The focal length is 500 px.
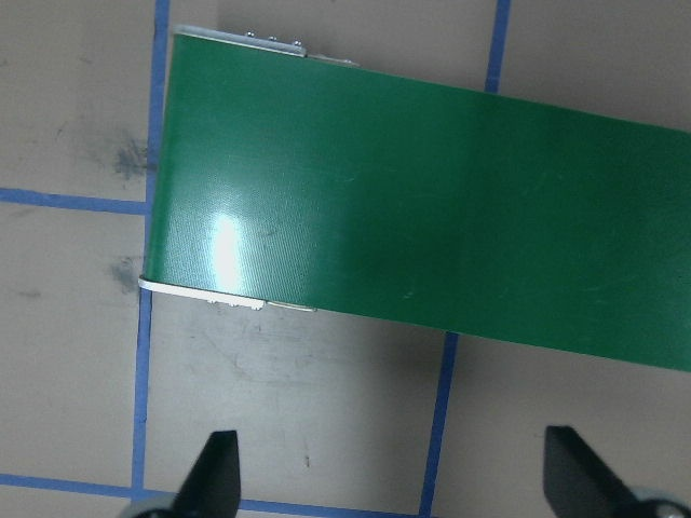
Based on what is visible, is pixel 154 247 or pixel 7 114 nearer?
pixel 154 247

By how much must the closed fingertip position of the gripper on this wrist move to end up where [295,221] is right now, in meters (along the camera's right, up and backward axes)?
(-0.046, 0.081, -0.152)

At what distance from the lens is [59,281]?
1.266 feet

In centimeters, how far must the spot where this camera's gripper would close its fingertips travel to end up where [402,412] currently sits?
25.7

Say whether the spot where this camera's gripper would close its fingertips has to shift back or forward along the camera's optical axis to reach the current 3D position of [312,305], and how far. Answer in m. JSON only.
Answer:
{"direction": "forward", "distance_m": 0.159}

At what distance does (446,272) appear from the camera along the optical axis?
319 millimetres

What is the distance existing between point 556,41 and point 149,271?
1.070 ft

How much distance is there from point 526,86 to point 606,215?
0.375 ft

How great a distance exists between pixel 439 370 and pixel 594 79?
9.81 inches

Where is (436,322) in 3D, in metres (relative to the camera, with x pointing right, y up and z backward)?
(0.056, -0.041, -0.322)

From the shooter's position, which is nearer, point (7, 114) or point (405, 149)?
point (405, 149)

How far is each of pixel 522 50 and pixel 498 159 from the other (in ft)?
0.35

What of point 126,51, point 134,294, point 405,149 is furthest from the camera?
point 134,294

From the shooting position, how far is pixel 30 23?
35.6cm

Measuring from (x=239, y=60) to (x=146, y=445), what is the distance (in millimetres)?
310

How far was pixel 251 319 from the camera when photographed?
0.39 m

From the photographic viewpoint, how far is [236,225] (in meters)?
0.31

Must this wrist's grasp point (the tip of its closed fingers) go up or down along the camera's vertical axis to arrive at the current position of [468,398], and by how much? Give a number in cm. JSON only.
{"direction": "down", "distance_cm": 5.6}

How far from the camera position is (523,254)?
0.32 meters

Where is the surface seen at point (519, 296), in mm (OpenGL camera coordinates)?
(110, -25, -323)

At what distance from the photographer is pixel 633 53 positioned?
14.35 inches

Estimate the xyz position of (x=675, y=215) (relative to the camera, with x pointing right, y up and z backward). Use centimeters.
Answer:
(21.1, 2.8, -32.3)

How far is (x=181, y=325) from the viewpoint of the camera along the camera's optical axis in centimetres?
39.3

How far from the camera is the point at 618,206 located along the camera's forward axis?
0.32 m

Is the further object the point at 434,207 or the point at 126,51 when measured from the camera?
the point at 126,51

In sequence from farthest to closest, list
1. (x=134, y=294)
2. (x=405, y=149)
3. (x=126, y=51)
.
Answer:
(x=134, y=294) → (x=126, y=51) → (x=405, y=149)

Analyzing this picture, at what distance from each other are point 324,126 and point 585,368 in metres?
0.28
